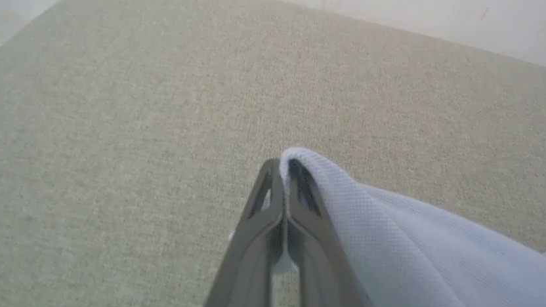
* **measured depth of the surface at (50, 114):** 22.9 cm
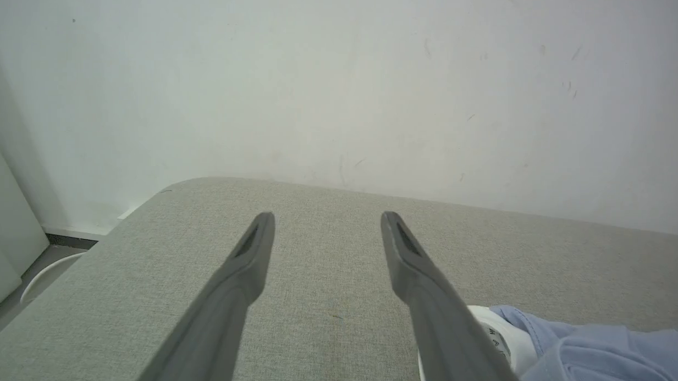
* **measured depth of the surface at (129, 266):** 27.6 cm
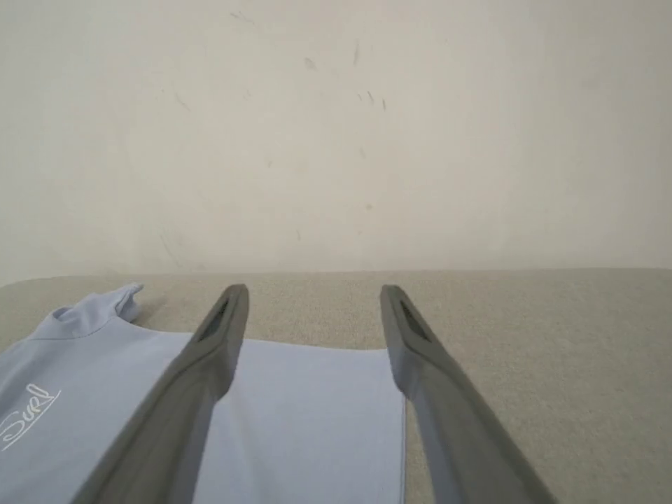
* **measured depth of the surface at (29, 365):** 33.6 cm
